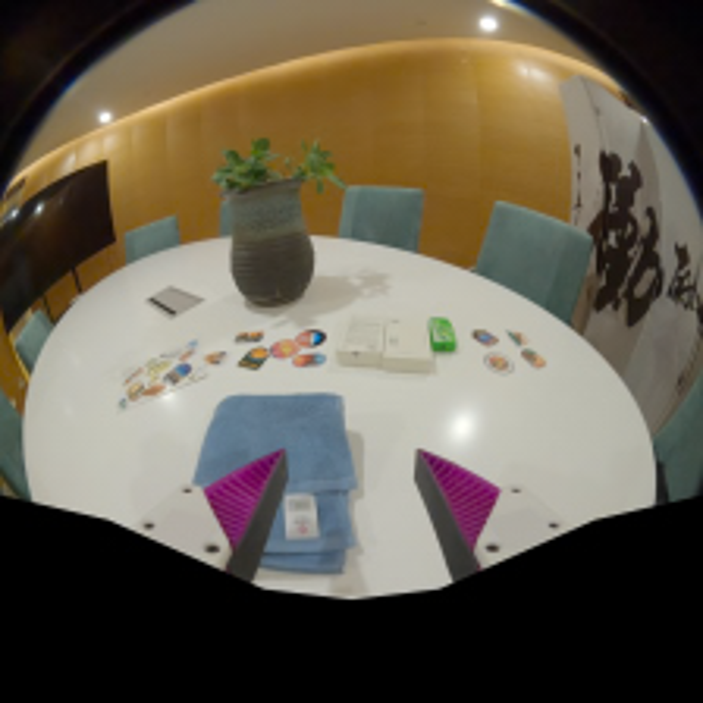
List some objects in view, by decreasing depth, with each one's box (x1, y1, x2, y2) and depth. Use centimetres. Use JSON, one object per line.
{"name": "teal chair", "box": [126, 217, 179, 264], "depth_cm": 152.9}
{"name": "teal chair", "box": [339, 185, 424, 251], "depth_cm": 130.5}
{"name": "teal chair", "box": [474, 201, 593, 323], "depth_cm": 82.5}
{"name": "gray notebook", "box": [148, 286, 204, 317], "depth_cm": 72.5}
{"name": "dark ceramic vase", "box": [226, 179, 314, 308], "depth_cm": 52.4}
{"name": "colorful sticker", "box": [295, 330, 326, 348], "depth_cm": 52.0}
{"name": "colorful sticker", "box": [474, 330, 499, 345], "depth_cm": 50.1}
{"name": "colorful sticker", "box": [270, 339, 298, 358], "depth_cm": 49.8}
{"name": "white box", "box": [336, 317, 386, 367], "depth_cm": 44.7}
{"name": "colorful sticker", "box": [483, 352, 515, 373], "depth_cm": 44.4}
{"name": "white box", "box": [383, 320, 433, 373], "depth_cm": 43.9}
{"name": "colorful sticker", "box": [521, 348, 546, 367], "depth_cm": 43.6}
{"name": "green plant", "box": [213, 138, 345, 191], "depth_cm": 42.3}
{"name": "blue folded towel", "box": [195, 392, 358, 574], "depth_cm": 28.4}

